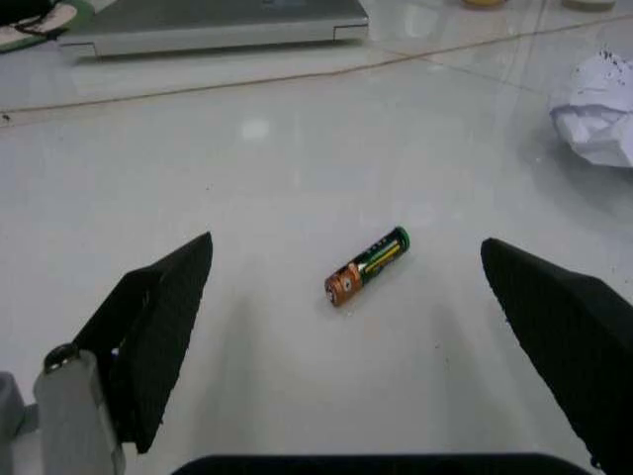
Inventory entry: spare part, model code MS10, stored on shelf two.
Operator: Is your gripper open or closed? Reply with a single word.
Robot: Open
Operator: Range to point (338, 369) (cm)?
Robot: 11.7 centimetres
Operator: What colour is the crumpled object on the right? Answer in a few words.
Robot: It is white.
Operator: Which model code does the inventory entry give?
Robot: The entry gives the model code MS10.
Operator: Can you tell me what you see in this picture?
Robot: A small green and copper-coloured battery lies on a shiny white surface between my black gripper fingers, with a crumpled white object to the right and a flat silver object at the back.
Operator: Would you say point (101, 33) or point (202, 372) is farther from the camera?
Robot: Point (101, 33)
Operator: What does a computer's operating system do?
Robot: It manages the computer's hardware and lets other programs run on it.
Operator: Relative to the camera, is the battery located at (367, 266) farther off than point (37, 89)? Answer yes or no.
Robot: No
